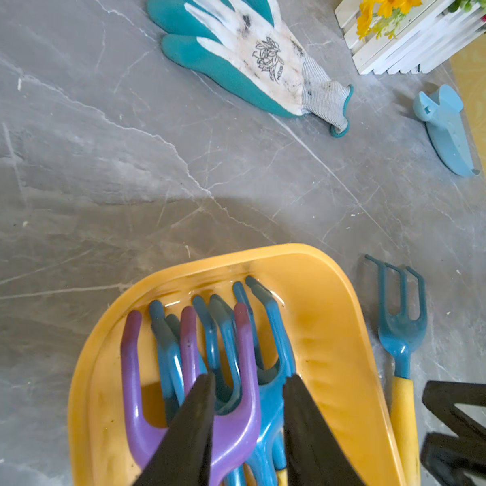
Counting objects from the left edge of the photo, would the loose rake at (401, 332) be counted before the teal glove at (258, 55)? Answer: no
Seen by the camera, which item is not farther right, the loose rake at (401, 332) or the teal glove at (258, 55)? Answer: the teal glove
